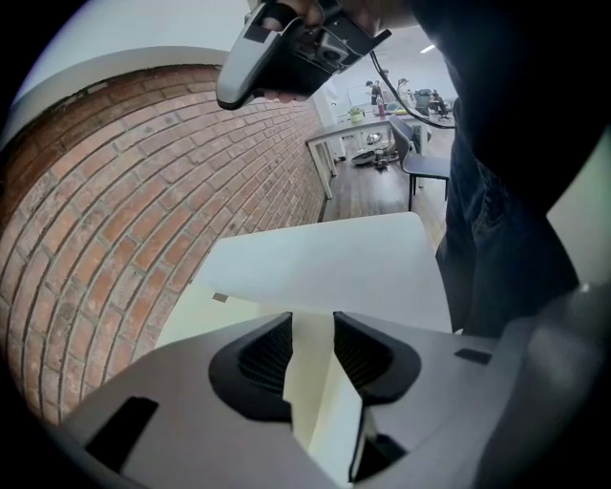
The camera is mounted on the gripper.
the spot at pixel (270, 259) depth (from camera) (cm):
31.7
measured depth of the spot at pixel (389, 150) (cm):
195.0
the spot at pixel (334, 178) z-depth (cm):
212.7
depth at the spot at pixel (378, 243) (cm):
24.1
